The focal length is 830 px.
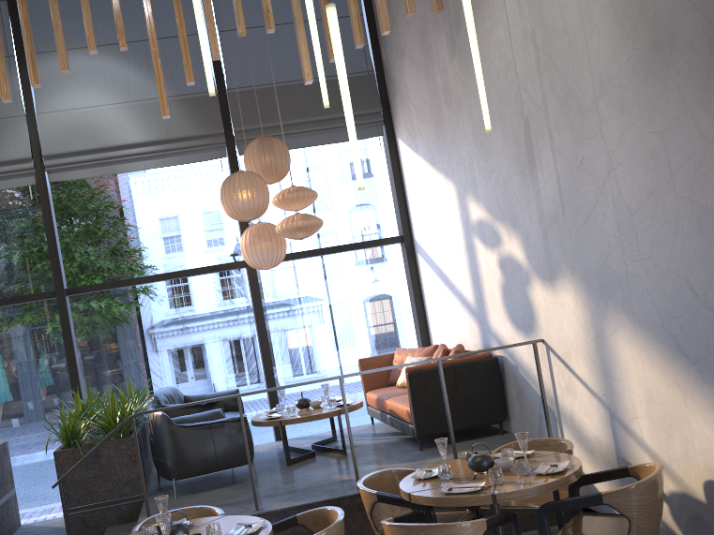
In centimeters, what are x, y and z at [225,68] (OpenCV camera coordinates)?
(-147, -221, 929)

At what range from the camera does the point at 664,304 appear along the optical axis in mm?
4734

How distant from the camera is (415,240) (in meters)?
9.46

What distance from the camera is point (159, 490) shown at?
7288mm

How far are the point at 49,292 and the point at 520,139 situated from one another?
530 cm

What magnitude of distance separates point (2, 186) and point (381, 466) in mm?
5092

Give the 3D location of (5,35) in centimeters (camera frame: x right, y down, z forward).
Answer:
(-379, -250, 888)

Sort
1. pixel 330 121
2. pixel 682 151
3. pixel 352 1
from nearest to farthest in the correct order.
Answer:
pixel 682 151, pixel 352 1, pixel 330 121

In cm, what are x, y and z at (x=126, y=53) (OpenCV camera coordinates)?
(-253, -234, 910)

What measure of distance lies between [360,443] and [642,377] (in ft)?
11.7

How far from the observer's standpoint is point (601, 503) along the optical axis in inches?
172

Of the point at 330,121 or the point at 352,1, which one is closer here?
the point at 352,1

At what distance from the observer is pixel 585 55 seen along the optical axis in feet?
17.0

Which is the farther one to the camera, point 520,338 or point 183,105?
point 183,105

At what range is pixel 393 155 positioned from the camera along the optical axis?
377 inches

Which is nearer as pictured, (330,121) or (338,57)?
(338,57)

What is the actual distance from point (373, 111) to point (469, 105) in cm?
249

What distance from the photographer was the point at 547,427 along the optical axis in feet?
21.0

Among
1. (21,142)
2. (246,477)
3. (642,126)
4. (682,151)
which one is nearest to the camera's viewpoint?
(682,151)

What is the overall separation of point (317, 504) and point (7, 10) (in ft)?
21.0

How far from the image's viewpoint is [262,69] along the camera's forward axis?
30.7 ft

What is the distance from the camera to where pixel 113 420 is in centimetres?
713

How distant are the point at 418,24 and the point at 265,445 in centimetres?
461
